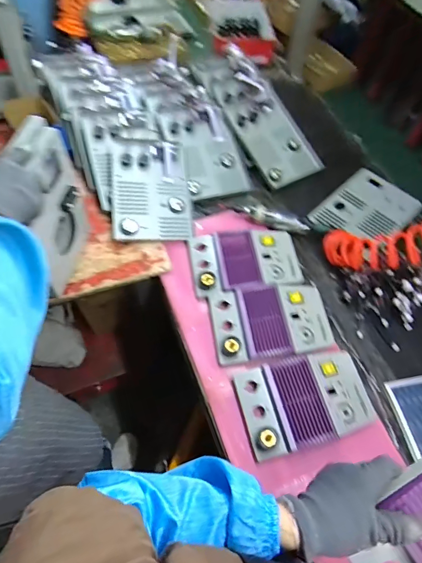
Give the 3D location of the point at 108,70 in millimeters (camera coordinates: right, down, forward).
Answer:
(-292, -603, 1054)

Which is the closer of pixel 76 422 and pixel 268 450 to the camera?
pixel 268 450

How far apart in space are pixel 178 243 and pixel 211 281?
0.14 metres

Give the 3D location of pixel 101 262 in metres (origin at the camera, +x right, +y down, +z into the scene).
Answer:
(-0.240, -0.042, 0.807)

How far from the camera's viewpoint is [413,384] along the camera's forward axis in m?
0.73

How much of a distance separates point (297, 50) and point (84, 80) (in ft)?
2.36

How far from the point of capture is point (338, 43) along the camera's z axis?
1.50 meters

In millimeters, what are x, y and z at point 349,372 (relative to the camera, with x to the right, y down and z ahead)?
(264, 174, 704)

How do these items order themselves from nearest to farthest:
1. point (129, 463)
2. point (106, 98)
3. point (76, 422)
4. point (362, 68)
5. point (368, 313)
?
point (76, 422) < point (368, 313) < point (106, 98) < point (129, 463) < point (362, 68)

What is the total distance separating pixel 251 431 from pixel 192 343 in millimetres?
200

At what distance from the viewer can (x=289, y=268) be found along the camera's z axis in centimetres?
81.9

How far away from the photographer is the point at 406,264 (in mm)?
785

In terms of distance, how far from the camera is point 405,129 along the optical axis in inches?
44.16

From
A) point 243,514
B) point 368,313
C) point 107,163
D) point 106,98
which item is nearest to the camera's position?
point 243,514

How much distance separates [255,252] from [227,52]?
2.454 feet

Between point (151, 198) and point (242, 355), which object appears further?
point (151, 198)

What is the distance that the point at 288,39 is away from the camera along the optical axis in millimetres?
1335

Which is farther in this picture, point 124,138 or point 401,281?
point 124,138

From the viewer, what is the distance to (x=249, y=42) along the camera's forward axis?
129.9 cm

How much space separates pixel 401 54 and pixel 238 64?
1.840 feet

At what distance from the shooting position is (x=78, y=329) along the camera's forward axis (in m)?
1.24

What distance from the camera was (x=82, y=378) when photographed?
1.18 metres

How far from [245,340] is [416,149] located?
2.672ft
